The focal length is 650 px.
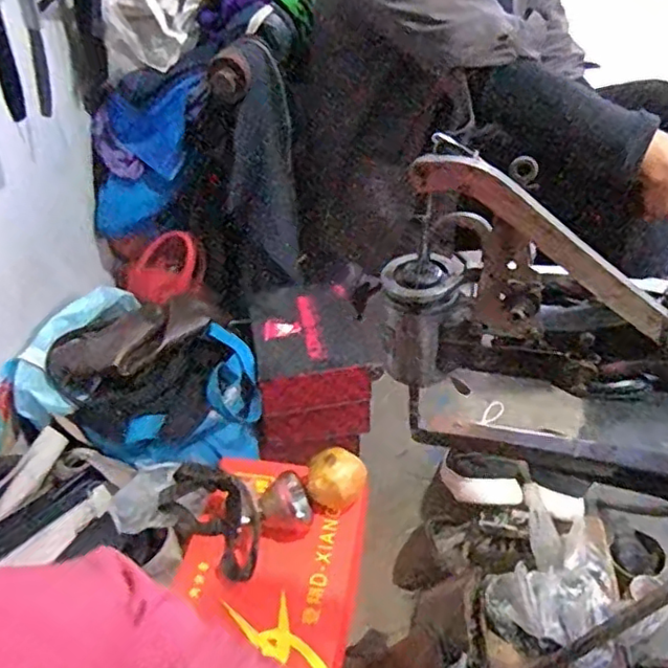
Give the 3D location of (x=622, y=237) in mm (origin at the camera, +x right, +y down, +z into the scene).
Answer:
(374, -125, 843)

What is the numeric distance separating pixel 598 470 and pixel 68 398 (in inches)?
26.70

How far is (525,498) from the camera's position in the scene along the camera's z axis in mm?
844

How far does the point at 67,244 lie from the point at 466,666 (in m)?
0.829

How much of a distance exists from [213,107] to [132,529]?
2.018ft

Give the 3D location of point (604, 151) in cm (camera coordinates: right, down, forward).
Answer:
(33.5, -22.6, 80.5)

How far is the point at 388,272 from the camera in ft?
1.599

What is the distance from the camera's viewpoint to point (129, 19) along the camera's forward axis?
95.4 cm

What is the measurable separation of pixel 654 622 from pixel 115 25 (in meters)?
1.063

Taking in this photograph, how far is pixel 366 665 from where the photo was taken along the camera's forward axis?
0.800 m

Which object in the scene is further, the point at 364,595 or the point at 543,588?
the point at 364,595

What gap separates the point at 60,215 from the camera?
3.363 ft

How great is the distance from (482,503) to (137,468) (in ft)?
1.495

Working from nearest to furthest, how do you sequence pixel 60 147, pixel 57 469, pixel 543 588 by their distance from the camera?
pixel 543 588 → pixel 57 469 → pixel 60 147

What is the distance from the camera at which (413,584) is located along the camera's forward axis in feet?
2.829

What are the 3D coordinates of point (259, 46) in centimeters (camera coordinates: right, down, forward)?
(-11.2, -43.2, 97.6)

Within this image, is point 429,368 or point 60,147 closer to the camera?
point 429,368

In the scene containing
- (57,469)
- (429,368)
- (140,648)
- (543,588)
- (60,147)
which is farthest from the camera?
(60,147)

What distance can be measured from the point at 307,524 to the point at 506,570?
0.828 ft

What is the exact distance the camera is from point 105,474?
85.8 cm

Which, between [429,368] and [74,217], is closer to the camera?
[429,368]

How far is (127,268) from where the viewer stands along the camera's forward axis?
3.716ft

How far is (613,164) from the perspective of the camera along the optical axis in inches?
31.73
